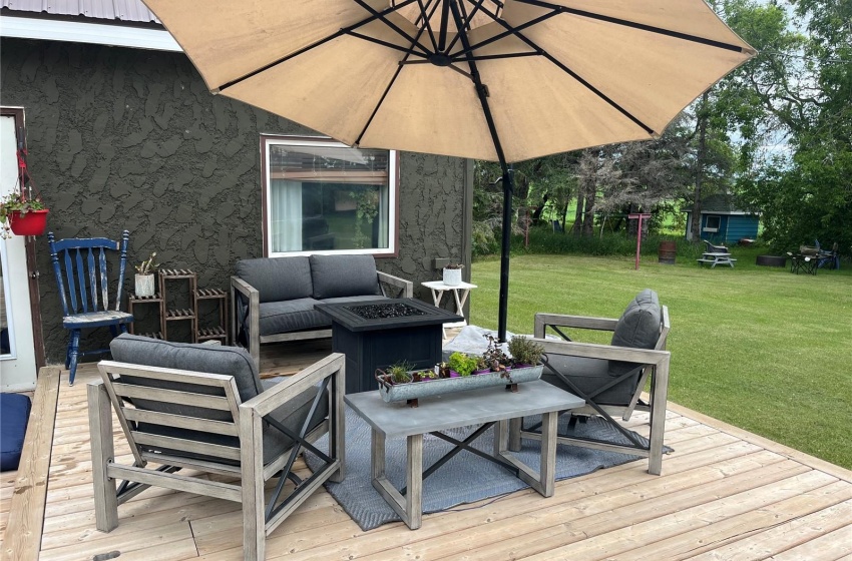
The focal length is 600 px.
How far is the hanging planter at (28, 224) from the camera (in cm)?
444.5
